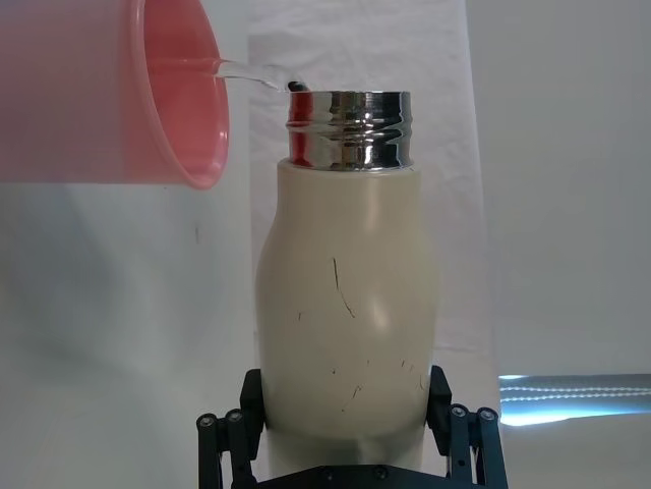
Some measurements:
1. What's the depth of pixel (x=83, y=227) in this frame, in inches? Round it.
8
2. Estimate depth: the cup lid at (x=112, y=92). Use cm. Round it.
10
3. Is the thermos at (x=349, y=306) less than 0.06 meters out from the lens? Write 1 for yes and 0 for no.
0
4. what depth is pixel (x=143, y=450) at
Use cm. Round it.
24
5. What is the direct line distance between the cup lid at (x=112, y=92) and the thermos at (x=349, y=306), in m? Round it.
0.09
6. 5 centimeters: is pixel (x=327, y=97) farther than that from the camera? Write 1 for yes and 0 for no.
1
